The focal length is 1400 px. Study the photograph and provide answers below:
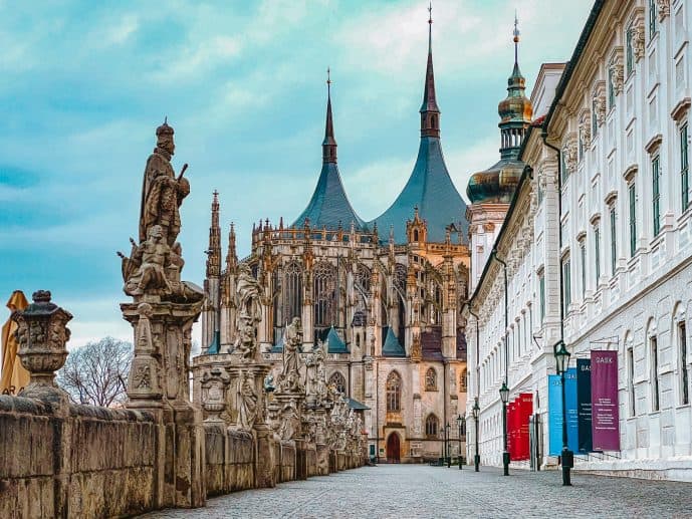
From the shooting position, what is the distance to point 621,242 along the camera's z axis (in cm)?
3016

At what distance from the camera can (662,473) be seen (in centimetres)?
2559

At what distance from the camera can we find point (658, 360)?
85.7 feet

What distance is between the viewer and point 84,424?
38.1ft

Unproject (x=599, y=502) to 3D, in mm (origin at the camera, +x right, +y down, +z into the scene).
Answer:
(3270, 3140, 18078)

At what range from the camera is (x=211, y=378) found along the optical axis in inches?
950

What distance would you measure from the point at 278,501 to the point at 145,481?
4481mm

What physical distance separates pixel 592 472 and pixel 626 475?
5.23 meters

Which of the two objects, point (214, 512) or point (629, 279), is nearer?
point (214, 512)

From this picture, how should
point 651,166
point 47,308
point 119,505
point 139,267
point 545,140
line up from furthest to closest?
point 545,140 → point 651,166 → point 139,267 → point 119,505 → point 47,308

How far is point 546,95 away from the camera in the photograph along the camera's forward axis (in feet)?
181

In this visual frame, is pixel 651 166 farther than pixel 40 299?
Yes

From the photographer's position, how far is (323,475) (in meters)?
42.0

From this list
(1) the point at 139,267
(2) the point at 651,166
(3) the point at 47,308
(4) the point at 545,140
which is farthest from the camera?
(4) the point at 545,140

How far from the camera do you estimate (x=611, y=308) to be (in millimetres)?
30953

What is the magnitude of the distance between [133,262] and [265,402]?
1120 cm

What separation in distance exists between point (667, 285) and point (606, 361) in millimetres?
5185

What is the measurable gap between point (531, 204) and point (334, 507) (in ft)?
104

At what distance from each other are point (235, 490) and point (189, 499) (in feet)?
19.5

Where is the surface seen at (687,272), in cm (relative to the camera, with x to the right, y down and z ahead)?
(563, 22, 2306)

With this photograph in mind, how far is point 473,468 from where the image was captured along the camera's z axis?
67.6m

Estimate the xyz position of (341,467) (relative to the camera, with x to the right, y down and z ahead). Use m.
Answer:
(-0.17, 8.69, 58.47)

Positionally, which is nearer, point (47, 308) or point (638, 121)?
point (47, 308)
